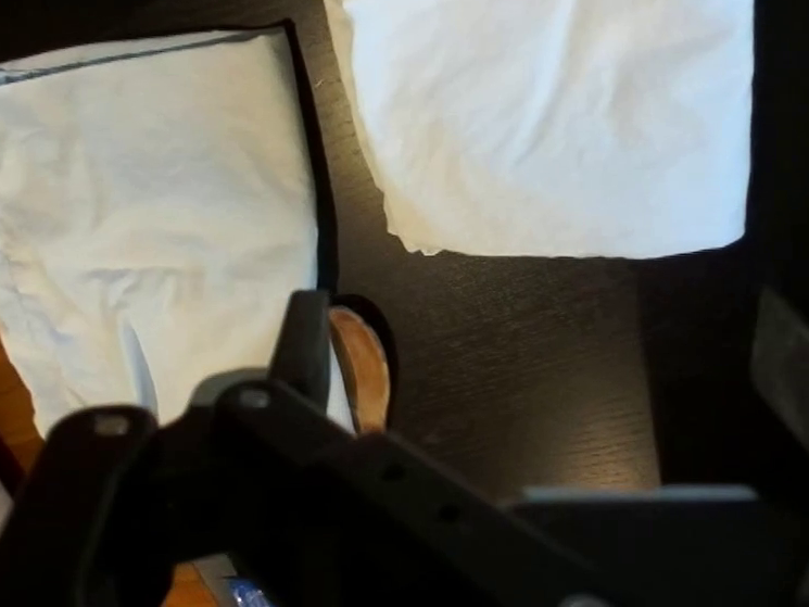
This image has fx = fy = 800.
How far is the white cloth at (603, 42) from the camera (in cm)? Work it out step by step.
Physical size ≈ 18.4 cm
Edge pixels: (332, 42), (753, 42)
Size in the image = 753 - 332 = 421 px
Distance from the camera = focal length · physical size / size in the image = 800 · 18.4 / 421 = 35.0 cm
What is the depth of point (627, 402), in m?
0.467
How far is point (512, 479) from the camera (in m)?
0.512
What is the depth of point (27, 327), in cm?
53.1
